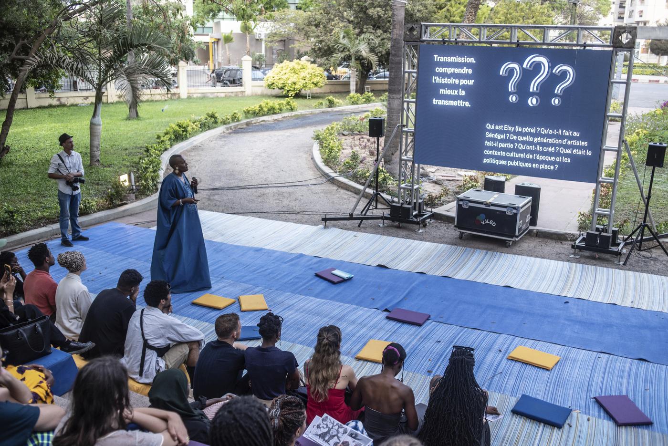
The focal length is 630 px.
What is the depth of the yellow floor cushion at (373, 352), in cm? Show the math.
Opposite edges: (355, 358), (391, 342)
Real span ≈ 42.7 cm
Span in pixels = √((391 − 355)² + (358 − 342)²) = 39 px
Depth = focal length × real span ÷ span in pixels = 630 × 42.7 ÷ 39 = 689.8 cm
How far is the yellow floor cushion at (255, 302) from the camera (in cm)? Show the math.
Opposite edges: (239, 303), (266, 302)
Real span ≈ 34.5 cm
Span in pixels = √((266 − 239)² + (303 − 302)²) = 27 px
Depth = focal length × real span ÷ span in pixels = 630 × 34.5 ÷ 27 = 805.0 cm
